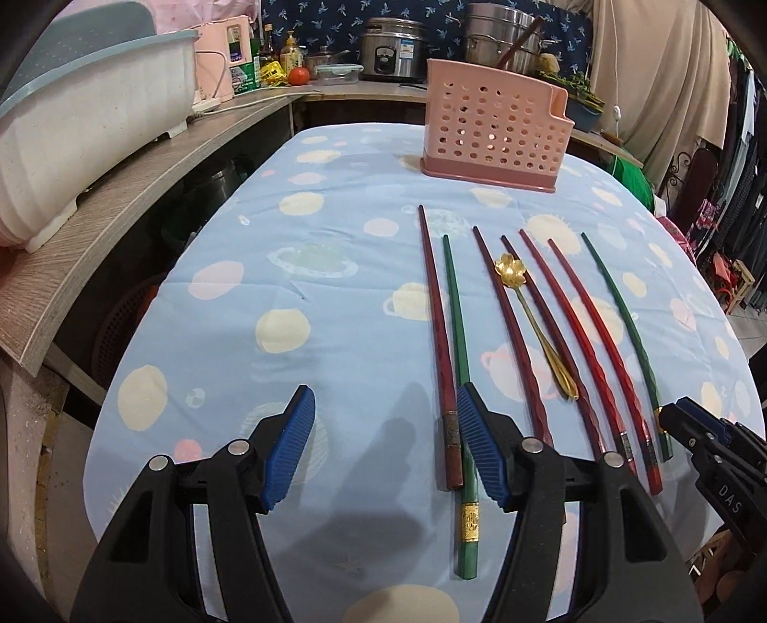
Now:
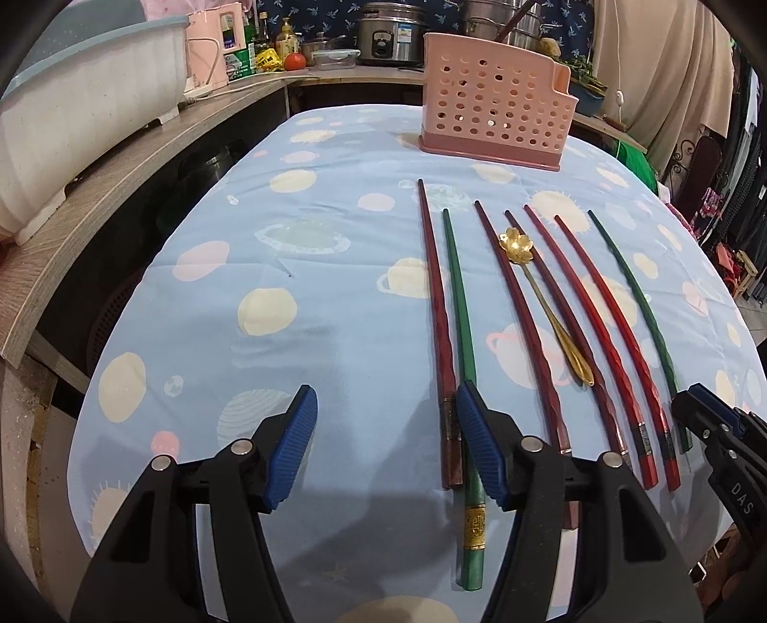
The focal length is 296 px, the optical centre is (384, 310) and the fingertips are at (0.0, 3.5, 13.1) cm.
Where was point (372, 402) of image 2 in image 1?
[380, 415]
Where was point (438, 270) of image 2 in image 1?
[438, 293]
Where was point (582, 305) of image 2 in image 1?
[570, 324]
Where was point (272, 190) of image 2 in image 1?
[281, 212]
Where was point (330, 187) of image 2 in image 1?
[337, 211]
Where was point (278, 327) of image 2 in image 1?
[294, 345]
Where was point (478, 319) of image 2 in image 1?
[473, 340]
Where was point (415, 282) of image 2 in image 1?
[417, 306]
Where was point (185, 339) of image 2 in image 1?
[204, 354]
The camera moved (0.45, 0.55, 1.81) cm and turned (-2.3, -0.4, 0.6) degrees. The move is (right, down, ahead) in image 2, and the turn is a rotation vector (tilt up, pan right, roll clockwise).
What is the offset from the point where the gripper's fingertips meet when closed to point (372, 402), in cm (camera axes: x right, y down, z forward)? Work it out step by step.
Match in image 1: (380, 415)
Lens distortion: small
With the camera's turn undone = (380, 415) rotated by (2.3, 0.4, -0.6) degrees = (383, 402)
Shift in x = 383 - 372 = 11 px
Pixels from centre = 383 - 384 = -1 px
Depth = (focal length * move right - pixels from centre * move ahead) / shift = (296 * 0.45 - (-1) * 1.81) / 11 = (133.2 - (-1.81)) / 11 = 135.01 / 11 = 12.3 cm
Right of the camera = (x - centre x) * depth / focal length = (372 - 384) * 12.3 / 296 = -0.5 cm
Down from the camera = (y - centre y) * depth / focal length = (402 - 310) * 12.3 / 296 = 3.8 cm
From the fingertips = (right, down, depth) - fingertips = (-0.5, 3.8, 12.3) - (0.0, 3.5, 13.1) = (-0.5, 0.3, -0.8) cm
Would closing now pinch that exact spot? yes
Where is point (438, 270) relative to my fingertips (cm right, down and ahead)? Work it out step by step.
Match in image 1: (438, 293)
Lens distortion: too large to triangulate
Depth by eye ≈ 17.9 cm
Right of the camera = (x - centre x) * depth / focal length = (438 - 384) * 17.9 / 296 = 3.3 cm
Down from the camera = (y - centre y) * depth / focal length = (270 - 310) * 17.9 / 296 = -2.4 cm
From the fingertips = (right, down, depth) - fingertips = (3.3, -2.4, 17.9) - (0.0, 3.5, 13.1) = (3.3, -5.9, 4.8) cm
Would closing now pinch that exact spot? no
